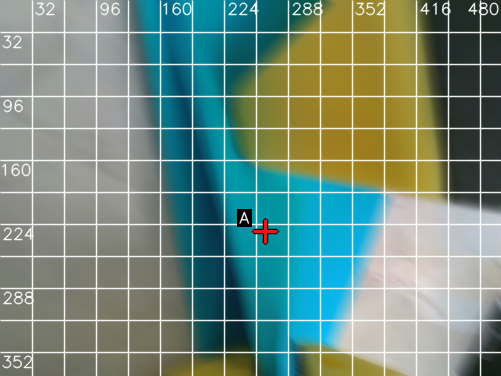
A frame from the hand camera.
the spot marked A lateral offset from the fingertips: 0.004 m left
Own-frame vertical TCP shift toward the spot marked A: up
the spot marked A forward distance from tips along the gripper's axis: 0.009 m
